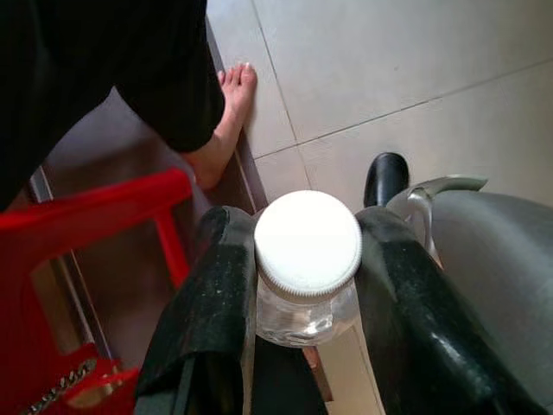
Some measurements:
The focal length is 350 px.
farther of point (224, 264) and point (277, 126):
Point (277, 126).
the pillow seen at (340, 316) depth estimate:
Not visible.
camera-to-point (133, 89) distance:
318 millimetres.
